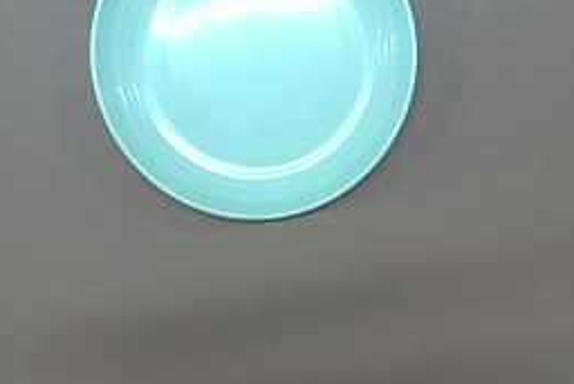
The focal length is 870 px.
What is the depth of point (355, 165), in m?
0.543
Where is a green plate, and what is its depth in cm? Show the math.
Pixel: (254, 32)
Opposite edges: (93, 52), (415, 52)
Size in the image = 415 - 93 = 322 px
Actual size ≈ 19.6 cm
Distance from the camera = focal length × actual size / size in the image = 870 × 19.6 / 322 = 53.0 cm
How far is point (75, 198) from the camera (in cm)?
56.2
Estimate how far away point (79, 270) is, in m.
0.570
